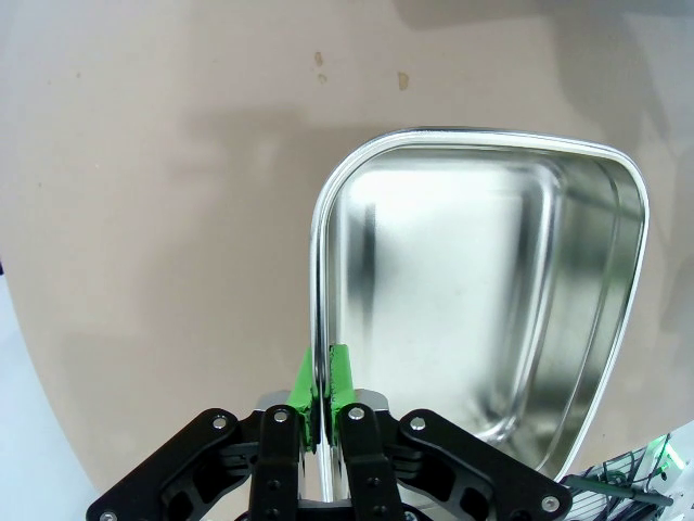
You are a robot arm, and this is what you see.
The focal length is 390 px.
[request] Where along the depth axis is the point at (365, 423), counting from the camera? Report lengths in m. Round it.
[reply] 0.10
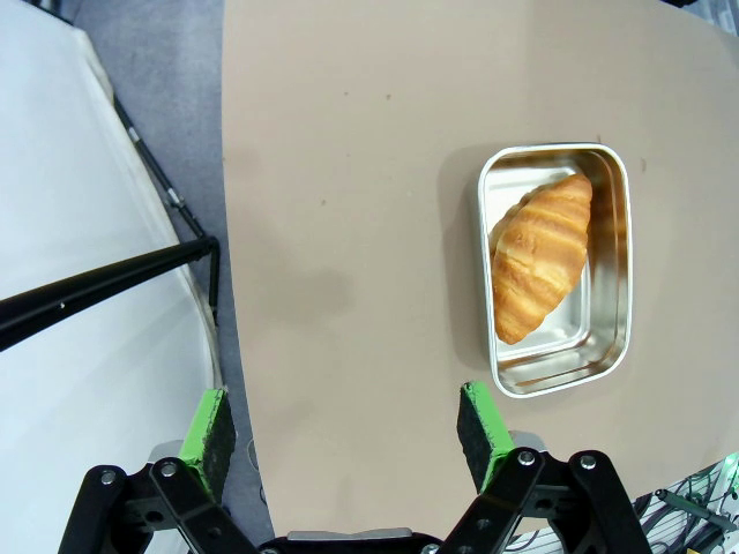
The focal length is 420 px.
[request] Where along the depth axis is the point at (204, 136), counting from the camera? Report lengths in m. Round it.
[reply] 1.04
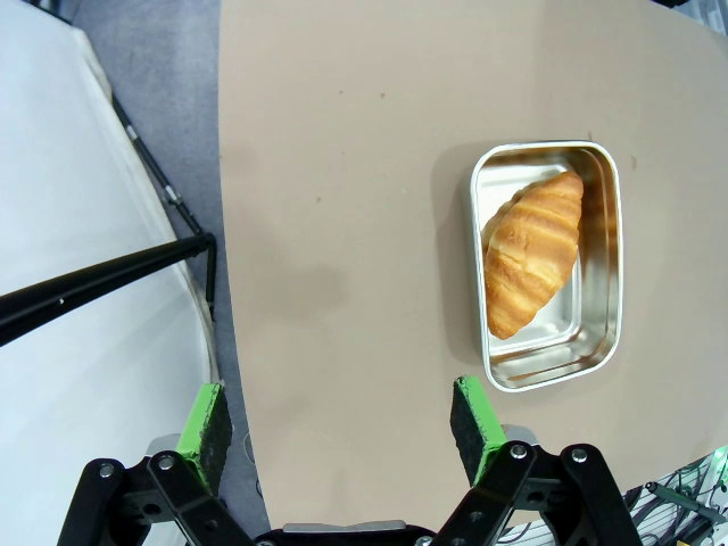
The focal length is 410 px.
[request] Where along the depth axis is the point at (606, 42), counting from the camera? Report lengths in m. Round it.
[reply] 0.30
